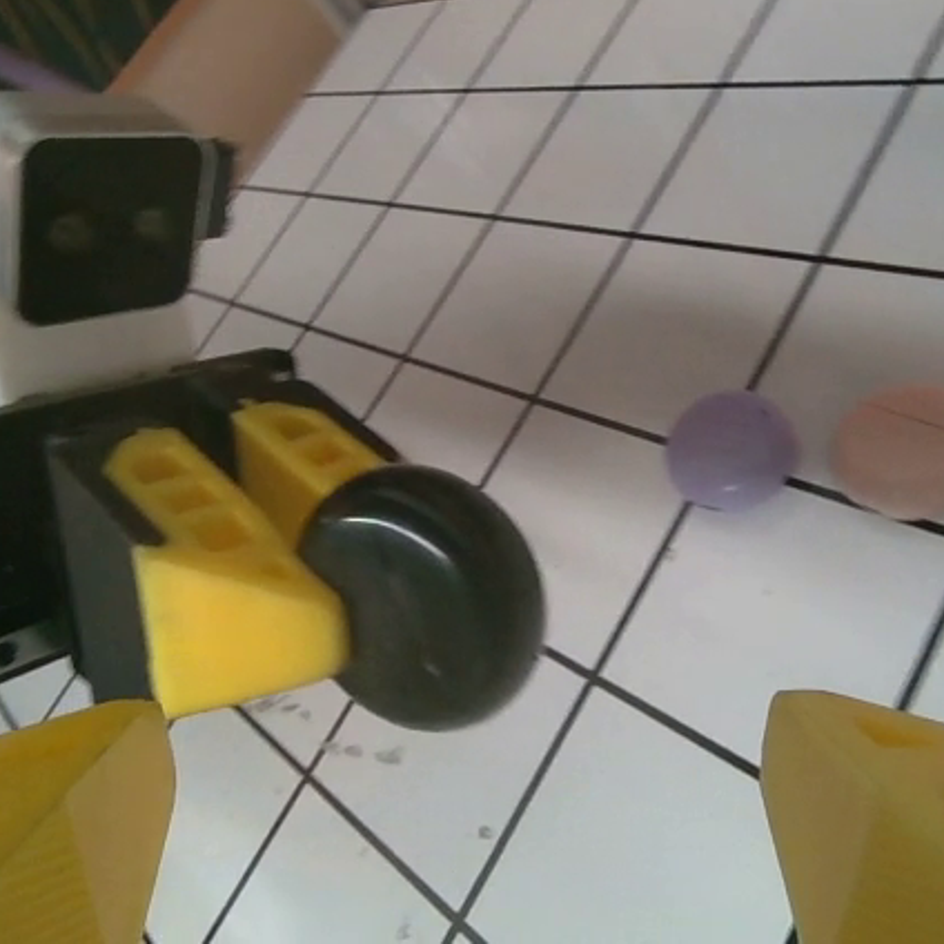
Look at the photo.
What's the remaining forward stroke to the pink round case at column 916, row 453? In mm, please. Answer in JSON.
=> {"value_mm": 188}
how far do I still have to push forward to be even with the lilac round case at column 731, row 448
In mm, please. Answer in JSON.
=> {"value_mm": 223}
Which way is the pink round case at column 916, row 453, left or right of the gripper jaws? Answer in JSON.
=> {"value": "right"}
Determine the left-right offset of the lilac round case at column 731, row 448 from the fingertips. In mm, please. Answer in JSON. Use signs: + is right.
=> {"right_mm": 104}
